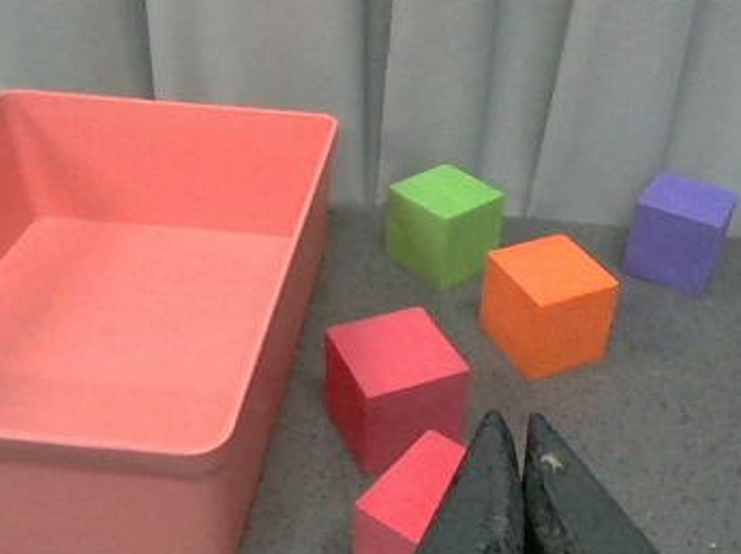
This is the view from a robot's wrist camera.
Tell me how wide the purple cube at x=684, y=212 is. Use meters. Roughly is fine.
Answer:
About 0.06 m, judging by the image.
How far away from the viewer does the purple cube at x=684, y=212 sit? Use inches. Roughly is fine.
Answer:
24 in from the camera.
